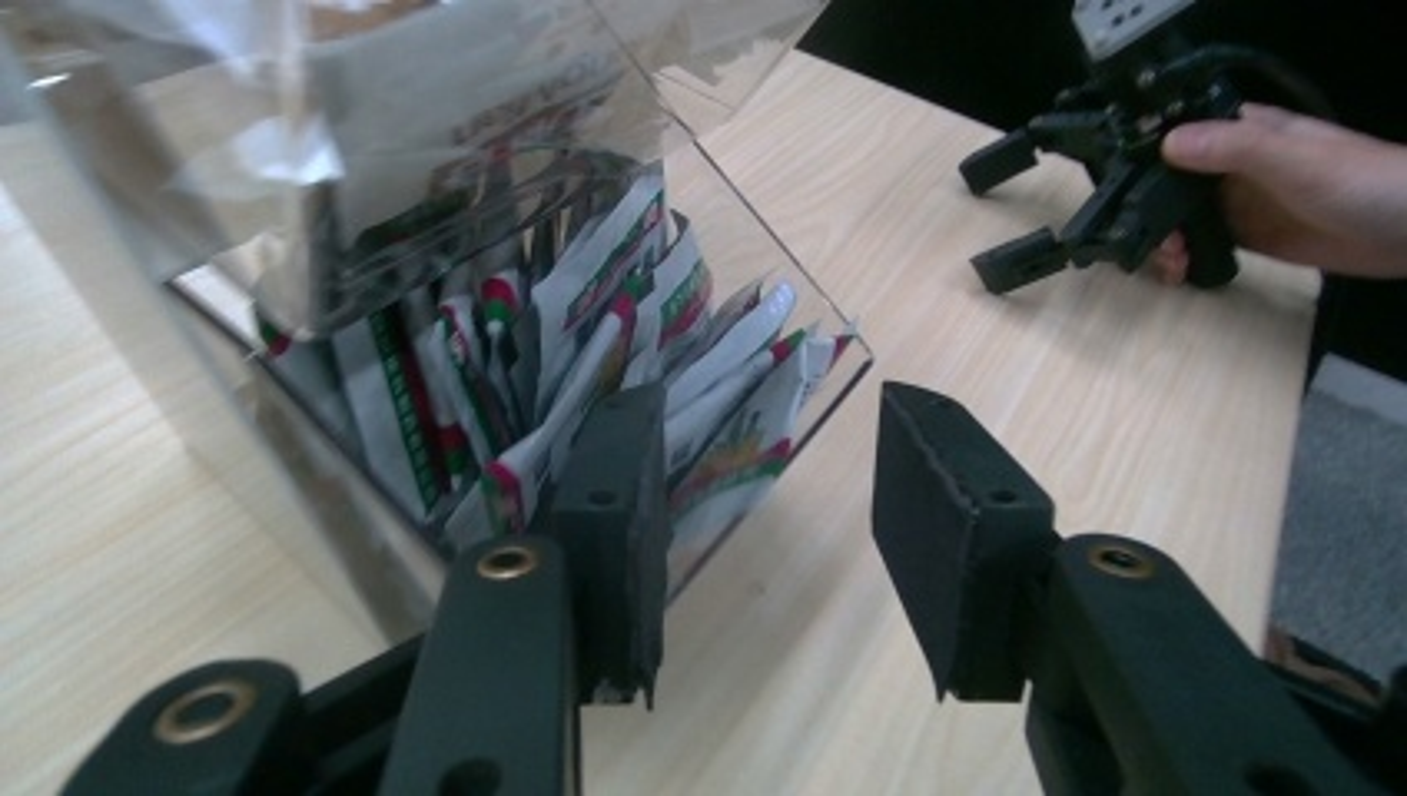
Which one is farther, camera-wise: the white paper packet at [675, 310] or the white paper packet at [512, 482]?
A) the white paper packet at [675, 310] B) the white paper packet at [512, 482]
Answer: A
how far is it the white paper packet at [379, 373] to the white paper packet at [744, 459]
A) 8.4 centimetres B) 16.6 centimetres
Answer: A
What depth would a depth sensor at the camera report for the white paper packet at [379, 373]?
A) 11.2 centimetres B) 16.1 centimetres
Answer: B
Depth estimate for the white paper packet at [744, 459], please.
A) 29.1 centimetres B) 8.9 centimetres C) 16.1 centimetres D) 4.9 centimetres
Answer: C
